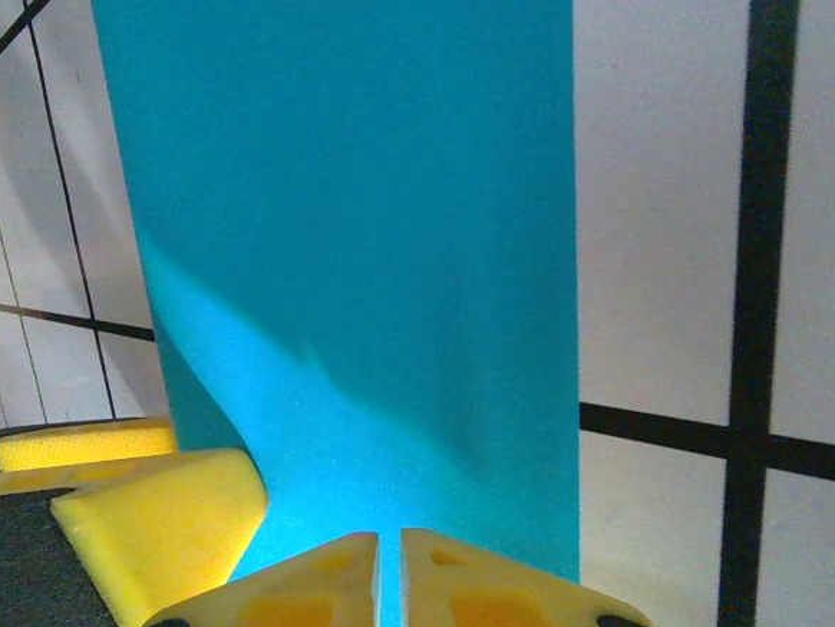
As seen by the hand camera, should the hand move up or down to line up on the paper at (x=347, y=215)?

Up.

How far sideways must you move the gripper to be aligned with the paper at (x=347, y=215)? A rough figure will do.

Left by 7 mm.

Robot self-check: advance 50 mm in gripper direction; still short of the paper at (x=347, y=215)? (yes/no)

No.

